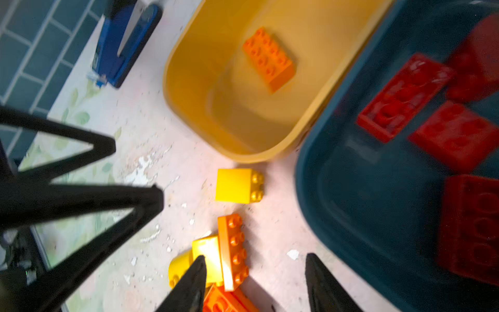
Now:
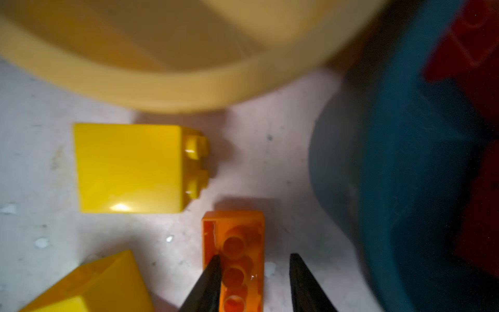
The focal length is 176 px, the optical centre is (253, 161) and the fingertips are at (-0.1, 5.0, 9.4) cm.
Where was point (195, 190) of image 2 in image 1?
[255, 196]
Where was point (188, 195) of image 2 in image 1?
[252, 197]
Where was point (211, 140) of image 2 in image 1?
[264, 177]
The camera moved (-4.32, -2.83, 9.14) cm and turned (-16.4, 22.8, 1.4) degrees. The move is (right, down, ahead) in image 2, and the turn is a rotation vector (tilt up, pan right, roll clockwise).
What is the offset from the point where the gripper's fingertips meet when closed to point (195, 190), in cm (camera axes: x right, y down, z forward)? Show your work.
In image 1: (255, 196)
Lens distortion: small, but non-square pixels can throw off triangulation
Depth by eye ~ 7.5 cm
Right of the camera = (x - centre x) * depth / focal length = (195 - 253) * 7.5 / 176 = -2.5 cm
Down from the camera = (y - centre y) * depth / focal length = (190 - 161) * 7.5 / 176 = 1.2 cm
From the fingertips = (right, down, depth) - fingertips = (-2.5, 1.2, 7.5) - (-0.1, 5.0, 9.4) = (-2.4, -3.8, -1.9) cm
Between the fingers? no
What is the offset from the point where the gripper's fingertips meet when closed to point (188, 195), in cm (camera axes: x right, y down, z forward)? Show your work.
In image 1: (252, 197)
Lens distortion: small
Corrected for the turn = (252, 197) rotated by (16.4, -22.8, -1.4) degrees = (178, 147)
Disparity in y = 147 - 195 = -48 px
Pixels from centre = 147 - 161 = -14 px
Depth = (focal length * move down - pixels from centre * move ahead) / disparity = (176 * (-2.83) - (-14) * 9.14) / (-48) = (-498.08 - (-127.96)) / (-48) = -370.12 / (-48) = 7.7 cm
Right of the camera = (x - centre x) * depth / focal length = (188 - 253) * 7.7 / 176 = -2.8 cm
Down from the camera = (y - centre y) * depth / focal length = (195 - 161) * 7.7 / 176 = 1.5 cm
From the fingertips = (right, down, depth) - fingertips = (-2.8, 1.5, 7.7) - (-0.1, 5.0, 9.4) = (-2.7, -3.5, -1.7) cm
Between the fingers? no
